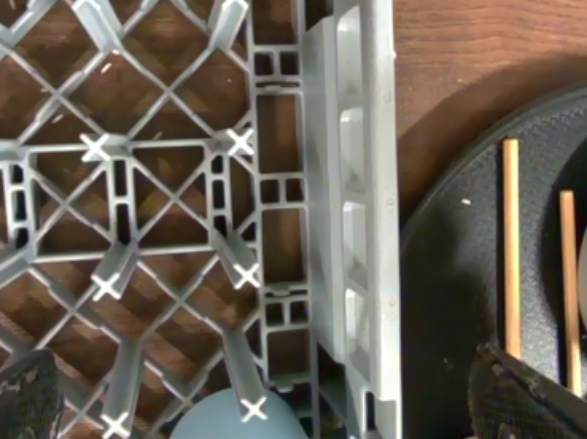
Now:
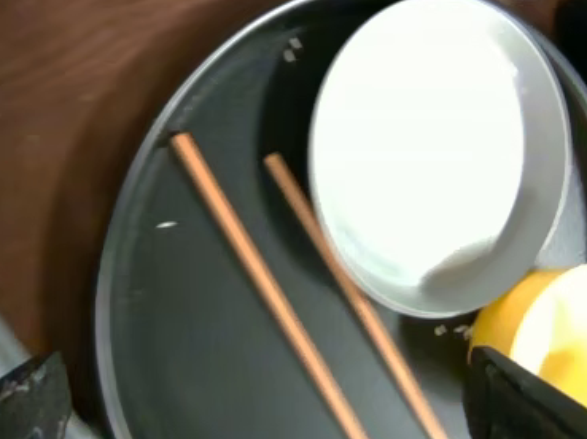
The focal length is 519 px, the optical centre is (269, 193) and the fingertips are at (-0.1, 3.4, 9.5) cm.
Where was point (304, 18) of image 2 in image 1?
out of view
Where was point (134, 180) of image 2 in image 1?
[463, 161]
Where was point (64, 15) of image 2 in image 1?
[473, 13]
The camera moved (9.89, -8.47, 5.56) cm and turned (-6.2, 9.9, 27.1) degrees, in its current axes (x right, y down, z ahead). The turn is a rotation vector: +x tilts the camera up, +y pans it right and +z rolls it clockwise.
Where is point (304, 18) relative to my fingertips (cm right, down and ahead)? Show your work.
Match in image 1: out of view, so can't triangulate
Depth ~ 27.8 cm
Right of the camera = (x - centre x) * depth / focal length = (304 - 269) * 27.8 / 519 = 1.9 cm
Down from the camera = (y - centre y) * depth / focal length = (18 - 193) * 27.8 / 519 = -9.4 cm
From the fingertips = (right, down, depth) - fingertips = (1.9, -9.4, 27.8) - (-0.1, 3.4, 9.5) = (2.0, -12.8, 18.3) cm
Would the fingertips close on that exact spot? no
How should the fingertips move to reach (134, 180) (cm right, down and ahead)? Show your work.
Match in image 1: (463, 161)
Lens distortion: small
With the camera's turn undone = (463, 161) rotated by (6.2, -9.9, -27.1) degrees = (325, 46)
Shift in x = 325 - 134 = 191 px
Pixels from centre = 325 - 269 = 56 px
Depth = (focal length * move right - pixels from centre * move ahead) / shift = (519 * 9.89 - 56 * 5.56) / 191 = (5132.91 - 311.36) / 191 = 4821.55 / 191 = 25.2 cm
Right of the camera = (x - centre x) * depth / focal length = (134 - 269) * 25.2 / 519 = -6.6 cm
Down from the camera = (y - centre y) * depth / focal length = (180 - 193) * 25.2 / 519 = -0.6 cm
From the fingertips = (right, down, depth) - fingertips = (-6.6, -0.6, 25.2) - (-0.1, 3.4, 9.5) = (-6.5, -4.0, 15.7) cm
Would the fingertips close on that exact spot? no
